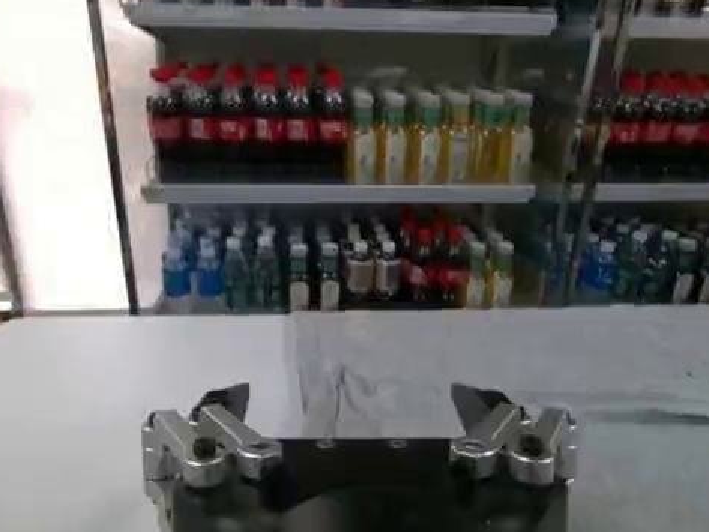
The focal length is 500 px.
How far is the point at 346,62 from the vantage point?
1340 mm

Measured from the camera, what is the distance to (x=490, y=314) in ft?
1.355

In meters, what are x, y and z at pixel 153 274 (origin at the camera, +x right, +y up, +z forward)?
(-0.475, -0.020, 1.142)

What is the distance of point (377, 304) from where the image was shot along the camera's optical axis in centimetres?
123.8

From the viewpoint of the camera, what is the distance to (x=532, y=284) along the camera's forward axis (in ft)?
4.045

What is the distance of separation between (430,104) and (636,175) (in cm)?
54.4

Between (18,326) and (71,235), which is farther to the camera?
(71,235)

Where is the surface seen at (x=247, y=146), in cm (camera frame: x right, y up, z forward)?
(-23.7, 26.2, 107.9)

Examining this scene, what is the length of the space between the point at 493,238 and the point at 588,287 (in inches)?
10.99

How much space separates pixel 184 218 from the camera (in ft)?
4.365

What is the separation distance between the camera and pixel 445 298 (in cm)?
125.6

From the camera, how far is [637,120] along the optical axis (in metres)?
1.186

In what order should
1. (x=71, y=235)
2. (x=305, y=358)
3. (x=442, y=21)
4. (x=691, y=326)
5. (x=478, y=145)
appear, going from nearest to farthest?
(x=305, y=358) < (x=691, y=326) < (x=442, y=21) < (x=478, y=145) < (x=71, y=235)

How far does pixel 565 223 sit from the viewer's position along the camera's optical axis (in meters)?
1.112

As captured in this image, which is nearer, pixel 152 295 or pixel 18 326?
pixel 18 326

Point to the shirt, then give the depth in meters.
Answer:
(472,373), 0.334 meters

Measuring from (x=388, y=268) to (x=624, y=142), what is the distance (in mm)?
624

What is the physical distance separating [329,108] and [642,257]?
0.859 meters
